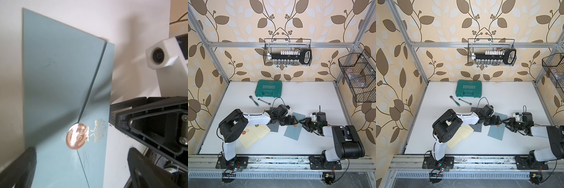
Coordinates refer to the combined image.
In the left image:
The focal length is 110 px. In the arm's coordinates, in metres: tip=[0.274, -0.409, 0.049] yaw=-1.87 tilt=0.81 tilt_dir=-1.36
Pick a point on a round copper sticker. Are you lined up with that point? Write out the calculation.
Round copper sticker: at (77, 136)
Where the gripper would land if it went straight down: (65, 141)
Offset right in the image ≈ 0.017 m
Offset up in the image ≈ 0.000 m
Image right, in the arm's axes = (cos(yaw), sin(yaw)) = (cos(-1.87), sin(-1.87)) = (-0.295, -0.956)
Image up, in the arm's axes = (-sin(yaw), cos(yaw)) = (0.956, -0.295)
Move = offset right * image right + offset up * image up = 0.017 * (-0.295, -0.956) + 0.000 * (0.956, -0.295) = (-0.005, -0.016) m
Target = tip + move = (0.274, -0.409) + (-0.005, -0.016) = (0.269, -0.425) m
Distance to move = sqrt((-0.005)^2 + (-0.016)^2) = 0.017 m
Lined up (within 0.02 m)? 0.017 < 0.02, so yes
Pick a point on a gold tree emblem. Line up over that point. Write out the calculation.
Gold tree emblem: at (99, 131)
Where the gripper would land if it went straight down: (65, 141)
Offset right in the image ≈ 0.056 m
Offset up in the image ≈ -0.006 m (measured in the arm's xy plane; from this camera angle, the point appears above the landing spot)
Image right, in the arm's axes = (cos(yaw), sin(yaw)) = (cos(-1.87), sin(-1.87)) = (-0.295, -0.956)
Image up, in the arm's axes = (-sin(yaw), cos(yaw)) = (0.956, -0.295)
Move = offset right * image right + offset up * image up = 0.056 * (-0.295, -0.956) + (-0.006) * (0.956, -0.295) = (-0.022, -0.052) m
Target = tip + move = (0.274, -0.409) + (-0.022, -0.052) = (0.252, -0.461) m
Distance to move = sqrt((-0.022)^2 + (-0.052)^2) = 0.056 m
Lined up to begin with (within 0.02 m)? 0.056 >= 0.02, so no
